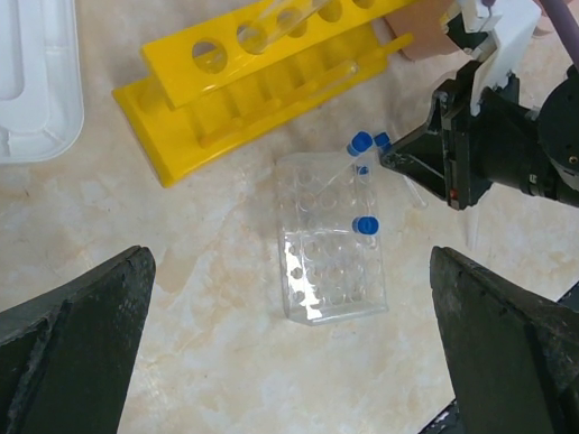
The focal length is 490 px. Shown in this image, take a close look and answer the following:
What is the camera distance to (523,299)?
0.327 feet

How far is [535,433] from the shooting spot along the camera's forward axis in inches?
3.42

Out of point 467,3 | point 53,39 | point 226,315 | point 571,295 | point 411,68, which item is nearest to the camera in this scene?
point 467,3

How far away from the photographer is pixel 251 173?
38.8 cm

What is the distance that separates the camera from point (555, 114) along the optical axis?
0.799 ft

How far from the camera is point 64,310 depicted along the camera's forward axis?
0.310ft

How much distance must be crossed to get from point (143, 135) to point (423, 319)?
302 millimetres

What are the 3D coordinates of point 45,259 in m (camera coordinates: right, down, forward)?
(-0.161, 0.028, 0.318)

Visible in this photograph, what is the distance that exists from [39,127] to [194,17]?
14.6cm

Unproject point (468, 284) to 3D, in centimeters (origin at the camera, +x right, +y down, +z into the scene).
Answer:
(4.3, 1.6, 11.8)

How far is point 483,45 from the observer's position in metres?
0.300

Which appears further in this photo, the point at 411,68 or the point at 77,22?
the point at 411,68

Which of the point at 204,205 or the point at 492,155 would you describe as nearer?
the point at 492,155

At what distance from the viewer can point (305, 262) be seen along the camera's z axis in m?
0.405

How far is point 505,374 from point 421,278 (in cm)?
37.4

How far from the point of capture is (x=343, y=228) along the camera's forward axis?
42.4 cm

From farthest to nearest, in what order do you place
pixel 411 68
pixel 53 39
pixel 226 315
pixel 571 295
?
pixel 571 295 > pixel 411 68 > pixel 226 315 > pixel 53 39

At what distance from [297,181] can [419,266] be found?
15.1cm

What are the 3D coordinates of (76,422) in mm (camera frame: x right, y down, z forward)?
(-43, 41, 99)

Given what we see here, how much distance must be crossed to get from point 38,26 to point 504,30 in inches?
11.83

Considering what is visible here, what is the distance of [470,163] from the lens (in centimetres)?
33.9

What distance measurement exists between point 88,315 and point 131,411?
27.0 cm

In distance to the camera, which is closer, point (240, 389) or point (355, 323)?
point (240, 389)
